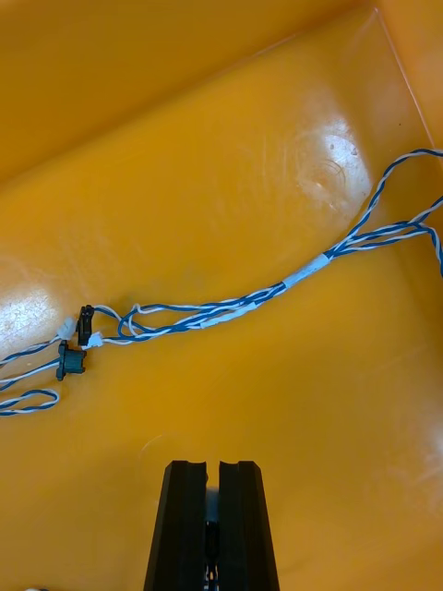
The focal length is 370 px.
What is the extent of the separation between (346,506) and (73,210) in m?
0.168

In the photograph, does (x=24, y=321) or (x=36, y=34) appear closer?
(x=36, y=34)

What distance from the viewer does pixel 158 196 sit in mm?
142

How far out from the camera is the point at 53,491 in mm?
151

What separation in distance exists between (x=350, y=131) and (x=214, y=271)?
0.251 ft

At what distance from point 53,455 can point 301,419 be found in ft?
0.341

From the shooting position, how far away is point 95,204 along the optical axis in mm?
142

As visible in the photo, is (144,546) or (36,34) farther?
(144,546)

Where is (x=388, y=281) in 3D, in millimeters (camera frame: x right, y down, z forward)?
(71, -6, 147)

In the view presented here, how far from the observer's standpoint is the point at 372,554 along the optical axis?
0.516 ft

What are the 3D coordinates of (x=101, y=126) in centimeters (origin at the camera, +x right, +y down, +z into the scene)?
(-4.2, -6.4, 13.6)

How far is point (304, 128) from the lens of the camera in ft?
0.465

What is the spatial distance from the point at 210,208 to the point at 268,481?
116 mm

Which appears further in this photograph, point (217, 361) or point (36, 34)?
point (217, 361)

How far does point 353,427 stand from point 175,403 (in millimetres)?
75

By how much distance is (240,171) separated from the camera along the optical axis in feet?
0.468

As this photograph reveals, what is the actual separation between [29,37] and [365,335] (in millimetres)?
148

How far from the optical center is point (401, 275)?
147 mm

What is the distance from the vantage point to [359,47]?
140 mm

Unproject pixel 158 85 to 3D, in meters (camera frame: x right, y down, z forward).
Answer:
(-0.020, -0.076, 0.131)

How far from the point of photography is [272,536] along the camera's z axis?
0.155m
